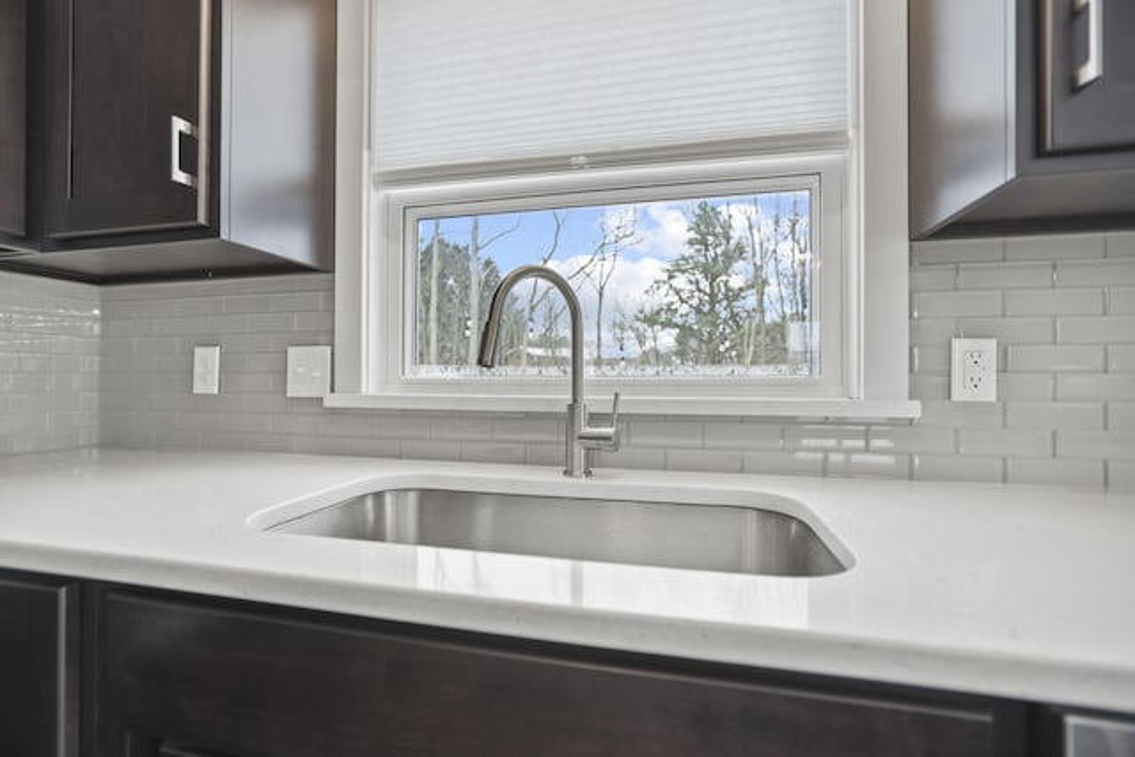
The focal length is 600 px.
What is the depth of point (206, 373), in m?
1.554
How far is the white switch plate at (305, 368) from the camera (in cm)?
147.3
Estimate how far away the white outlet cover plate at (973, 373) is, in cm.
111.1
